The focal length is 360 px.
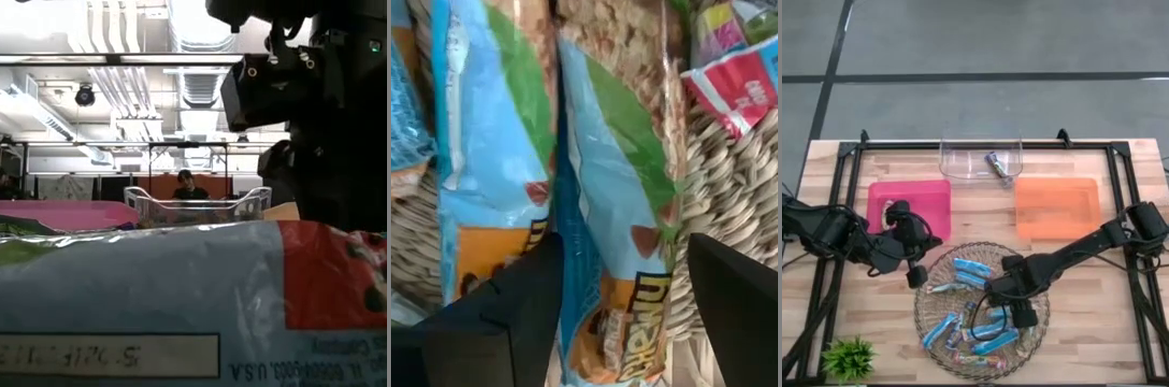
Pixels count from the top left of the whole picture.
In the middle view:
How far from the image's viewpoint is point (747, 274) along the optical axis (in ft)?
0.25

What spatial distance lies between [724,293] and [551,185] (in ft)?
0.16

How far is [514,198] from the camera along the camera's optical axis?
8.6 centimetres

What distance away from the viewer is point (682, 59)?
0.08 meters

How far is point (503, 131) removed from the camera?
0.08 meters

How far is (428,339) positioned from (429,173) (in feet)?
0.27

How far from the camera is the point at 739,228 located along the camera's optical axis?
4.28 inches

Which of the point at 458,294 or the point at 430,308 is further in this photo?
the point at 430,308

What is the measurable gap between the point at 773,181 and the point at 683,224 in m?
0.03

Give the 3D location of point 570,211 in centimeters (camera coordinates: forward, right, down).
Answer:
(9.7, -0.4, 0.5)

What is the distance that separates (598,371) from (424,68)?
9.5 cm

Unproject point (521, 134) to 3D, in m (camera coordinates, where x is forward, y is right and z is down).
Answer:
(0.082, -0.014, -0.014)

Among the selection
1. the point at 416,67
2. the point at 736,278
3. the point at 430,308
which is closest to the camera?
the point at 736,278

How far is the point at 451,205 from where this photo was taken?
8.9 centimetres

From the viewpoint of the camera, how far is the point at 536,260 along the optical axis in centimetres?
8.5

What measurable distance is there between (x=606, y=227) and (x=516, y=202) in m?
0.02

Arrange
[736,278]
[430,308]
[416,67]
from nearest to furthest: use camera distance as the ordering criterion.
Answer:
[736,278]
[416,67]
[430,308]

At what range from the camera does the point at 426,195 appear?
11.1cm

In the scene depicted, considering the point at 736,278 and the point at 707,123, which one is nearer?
the point at 736,278

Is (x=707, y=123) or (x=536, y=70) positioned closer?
(x=536, y=70)

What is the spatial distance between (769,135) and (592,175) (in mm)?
56

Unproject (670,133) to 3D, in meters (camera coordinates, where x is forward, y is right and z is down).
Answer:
(0.082, 0.020, -0.014)

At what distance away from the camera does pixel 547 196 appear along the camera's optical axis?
8.9cm
